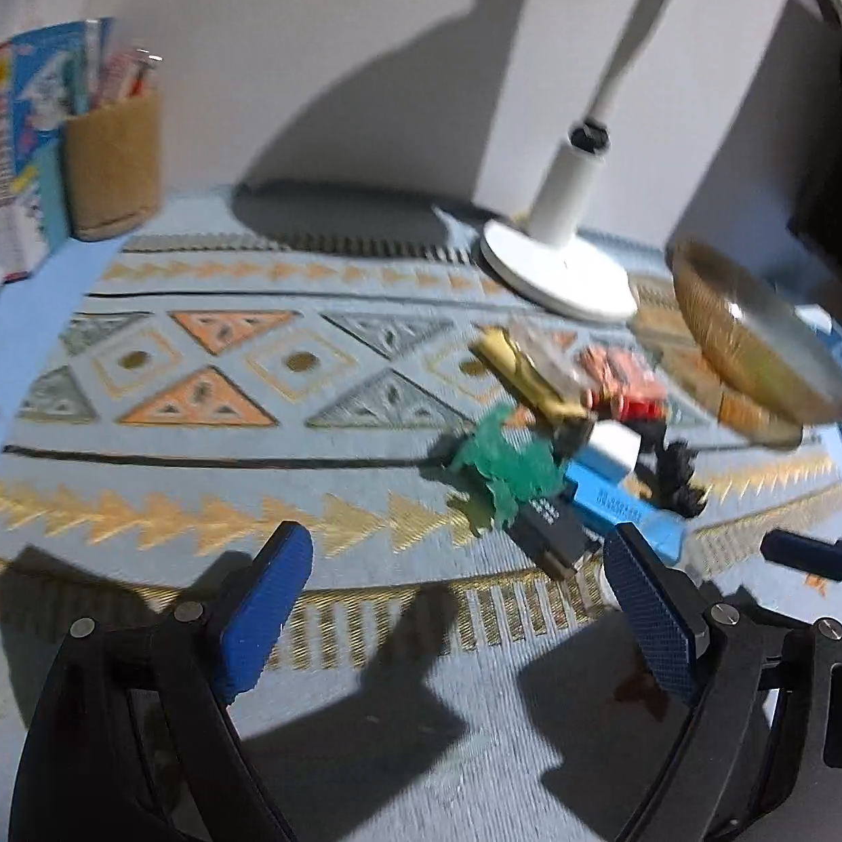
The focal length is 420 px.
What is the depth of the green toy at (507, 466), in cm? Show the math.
Real size ~ 3.9 cm
Opposite edges: (476, 427), (534, 498)
Size in the image = sqrt((534 - 476)**2 + (498 - 427)**2) = 92 px
Distance from the camera = focal length * real size / size in the image = 420 * 3.9 / 92 = 17.8 cm
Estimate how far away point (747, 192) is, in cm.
40.4
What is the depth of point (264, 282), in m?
0.249
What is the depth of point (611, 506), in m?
0.189
